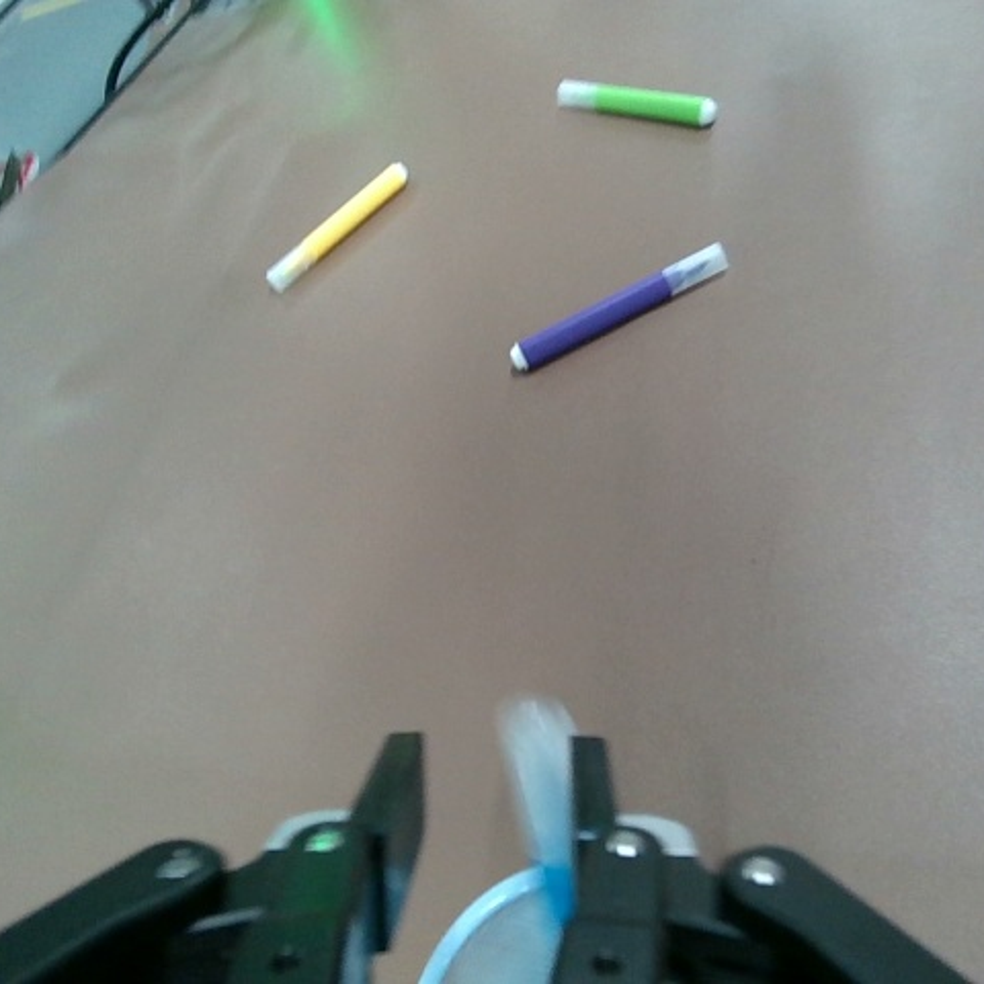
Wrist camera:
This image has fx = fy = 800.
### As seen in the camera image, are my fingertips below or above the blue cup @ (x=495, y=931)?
Above.

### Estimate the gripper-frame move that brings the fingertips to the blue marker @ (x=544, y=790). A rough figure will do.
Right by 1 cm, then down by 3 cm, then forward by 5 cm.

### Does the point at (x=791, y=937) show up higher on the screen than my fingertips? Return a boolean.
False.

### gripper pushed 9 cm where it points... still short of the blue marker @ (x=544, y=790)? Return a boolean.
False

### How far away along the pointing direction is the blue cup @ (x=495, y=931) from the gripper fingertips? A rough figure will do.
4 cm.

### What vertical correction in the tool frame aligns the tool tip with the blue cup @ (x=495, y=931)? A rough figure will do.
Down by 6 cm.

